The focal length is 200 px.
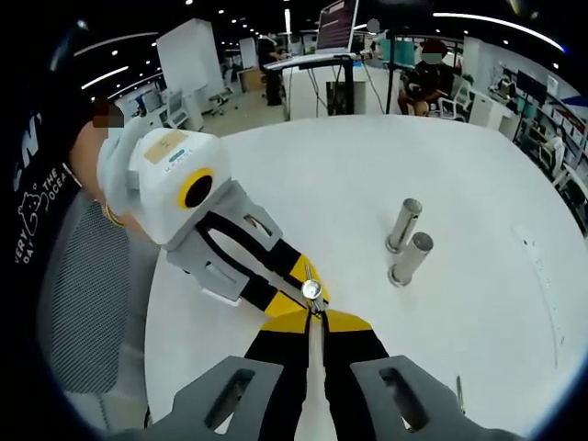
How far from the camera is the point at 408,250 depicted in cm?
14.5

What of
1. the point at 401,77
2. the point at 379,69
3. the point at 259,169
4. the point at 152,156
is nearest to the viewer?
the point at 152,156

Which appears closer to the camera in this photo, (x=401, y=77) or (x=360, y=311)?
(x=360, y=311)

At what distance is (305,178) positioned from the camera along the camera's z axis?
0.979ft

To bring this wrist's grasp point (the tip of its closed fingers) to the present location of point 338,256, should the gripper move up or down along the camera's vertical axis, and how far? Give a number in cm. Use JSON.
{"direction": "up", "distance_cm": 2.7}

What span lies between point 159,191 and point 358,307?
180mm

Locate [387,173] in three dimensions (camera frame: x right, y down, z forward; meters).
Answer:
(0.133, -0.084, 0.292)

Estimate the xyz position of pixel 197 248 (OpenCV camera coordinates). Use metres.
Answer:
(-0.078, 0.017, 0.125)

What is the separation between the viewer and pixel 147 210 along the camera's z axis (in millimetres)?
76

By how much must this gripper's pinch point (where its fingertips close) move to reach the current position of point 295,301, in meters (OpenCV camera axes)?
(-0.012, -0.003, 0.016)

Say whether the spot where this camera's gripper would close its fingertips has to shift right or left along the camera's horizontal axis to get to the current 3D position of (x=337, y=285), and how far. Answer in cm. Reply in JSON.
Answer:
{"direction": "right", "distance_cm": 2.8}

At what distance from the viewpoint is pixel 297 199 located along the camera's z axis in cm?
27.0

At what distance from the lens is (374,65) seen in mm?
1362

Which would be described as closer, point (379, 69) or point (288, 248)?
point (288, 248)

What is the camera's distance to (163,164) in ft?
0.24

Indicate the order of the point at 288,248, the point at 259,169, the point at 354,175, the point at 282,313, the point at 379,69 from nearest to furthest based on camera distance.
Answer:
the point at 282,313, the point at 288,248, the point at 354,175, the point at 259,169, the point at 379,69

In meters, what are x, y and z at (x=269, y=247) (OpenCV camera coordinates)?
(-0.028, 0.018, 0.150)

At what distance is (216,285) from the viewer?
12.4 centimetres

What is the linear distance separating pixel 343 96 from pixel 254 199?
2239 millimetres

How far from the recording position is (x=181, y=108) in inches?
76.91

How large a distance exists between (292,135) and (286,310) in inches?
14.89

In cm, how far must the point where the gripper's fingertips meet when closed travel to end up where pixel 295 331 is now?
4.3

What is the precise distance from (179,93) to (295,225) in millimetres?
2913

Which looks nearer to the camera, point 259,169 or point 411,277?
point 411,277

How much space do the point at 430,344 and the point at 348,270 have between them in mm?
119

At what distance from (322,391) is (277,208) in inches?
8.83

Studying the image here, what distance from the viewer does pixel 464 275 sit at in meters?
0.17
